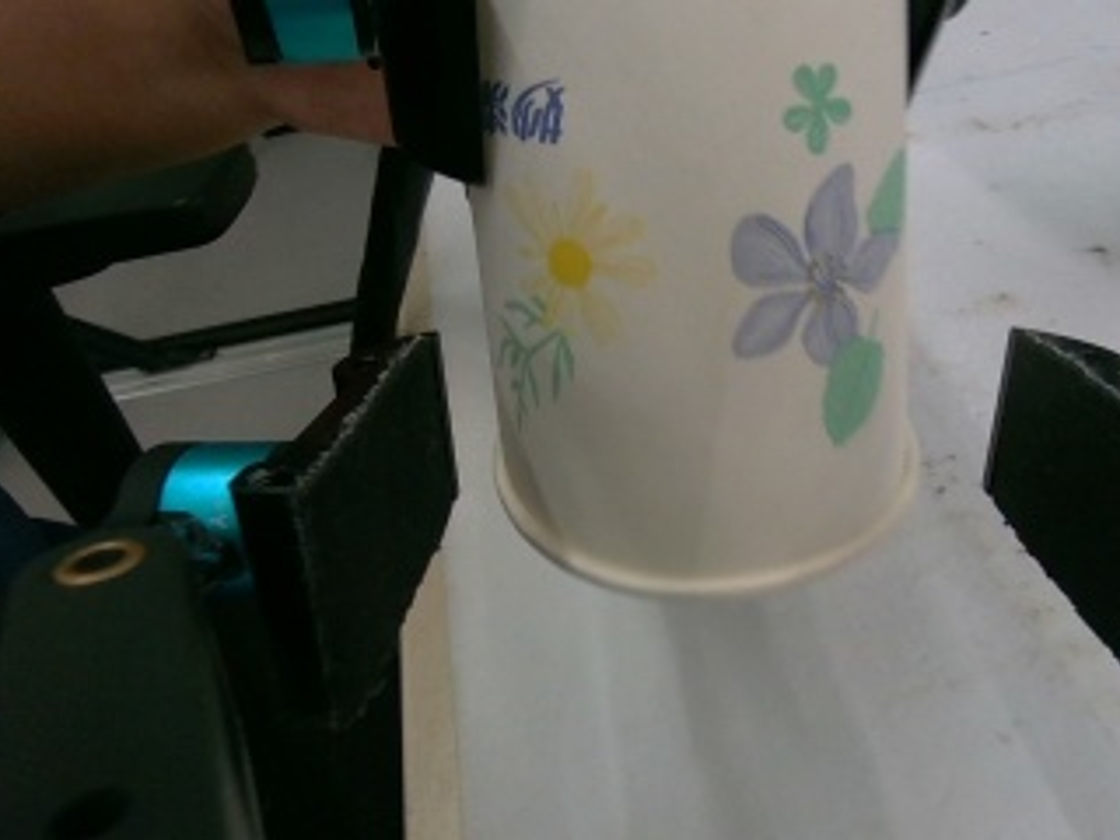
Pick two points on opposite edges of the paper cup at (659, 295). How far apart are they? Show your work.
Real span ≈ 5.5 cm
Endpoints: (483, 300), (903, 290)
Apparent span = √((903 - 483)² + (300 - 290)²) = 420 px
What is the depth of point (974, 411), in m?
0.24
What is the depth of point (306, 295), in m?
1.57
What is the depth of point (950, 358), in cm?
25.8
